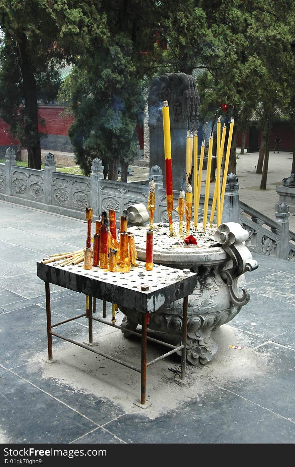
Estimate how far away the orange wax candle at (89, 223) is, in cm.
500.2
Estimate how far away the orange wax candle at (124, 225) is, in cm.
495.7
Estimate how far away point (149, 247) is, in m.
4.664
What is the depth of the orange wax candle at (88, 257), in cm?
472.7
